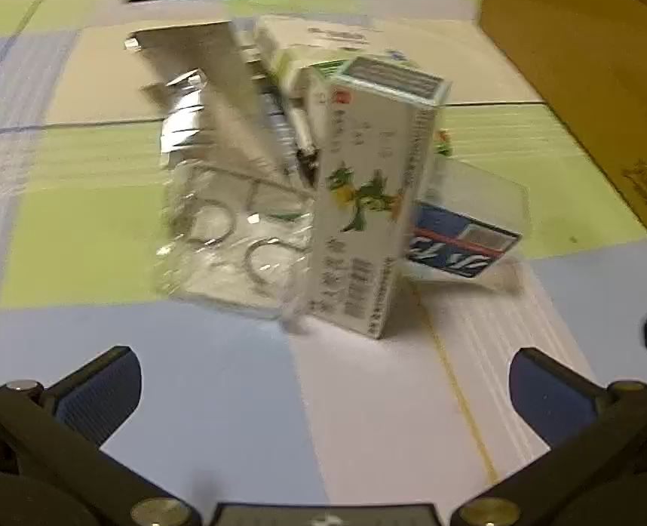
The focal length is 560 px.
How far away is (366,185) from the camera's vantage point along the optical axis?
21.2 cm

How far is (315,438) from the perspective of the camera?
0.23 m

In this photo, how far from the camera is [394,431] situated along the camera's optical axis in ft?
0.77

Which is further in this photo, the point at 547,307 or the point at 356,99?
the point at 547,307

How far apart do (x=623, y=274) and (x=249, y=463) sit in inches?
9.30

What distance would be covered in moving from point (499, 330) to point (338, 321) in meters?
0.08

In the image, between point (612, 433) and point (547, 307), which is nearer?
point (612, 433)

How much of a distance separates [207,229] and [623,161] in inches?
10.91

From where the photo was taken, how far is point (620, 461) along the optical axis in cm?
7.4

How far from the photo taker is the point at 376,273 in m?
0.24

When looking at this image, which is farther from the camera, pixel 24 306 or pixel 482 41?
pixel 482 41

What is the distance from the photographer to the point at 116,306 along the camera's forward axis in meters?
0.27

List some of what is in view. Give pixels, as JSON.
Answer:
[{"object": "clear blister pack", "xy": [225, 232]}]

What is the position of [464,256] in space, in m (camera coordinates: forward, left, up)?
(0.273, -0.069, 0.003)

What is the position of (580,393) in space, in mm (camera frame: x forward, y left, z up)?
(103, -51, -27)

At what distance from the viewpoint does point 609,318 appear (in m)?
0.28

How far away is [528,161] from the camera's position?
0.37 meters

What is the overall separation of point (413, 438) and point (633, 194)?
0.24 m
